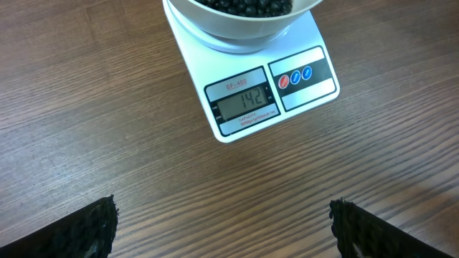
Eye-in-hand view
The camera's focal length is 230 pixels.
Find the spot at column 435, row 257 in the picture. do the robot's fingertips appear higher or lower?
The robot's fingertips are higher in the picture.
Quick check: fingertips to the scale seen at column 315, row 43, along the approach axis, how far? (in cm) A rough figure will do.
Roughly 20 centimetres.
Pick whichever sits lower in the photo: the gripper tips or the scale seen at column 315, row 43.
In the photo, the gripper tips appear lower than the scale seen at column 315, row 43.
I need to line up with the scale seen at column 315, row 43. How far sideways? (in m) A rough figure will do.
Probably 0.09 metres right.
